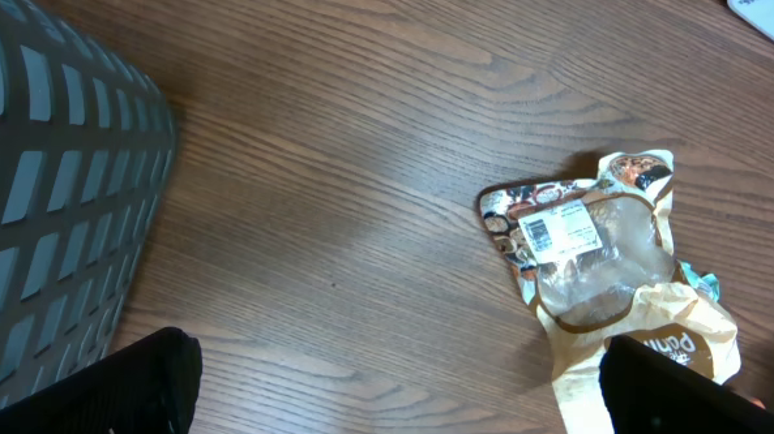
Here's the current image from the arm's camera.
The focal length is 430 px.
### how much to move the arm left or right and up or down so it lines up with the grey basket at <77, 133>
Move 124 mm to the left and 26 mm up to align with the grey basket at <77, 133>.

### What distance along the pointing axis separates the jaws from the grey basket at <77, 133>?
Looks like 87 mm.

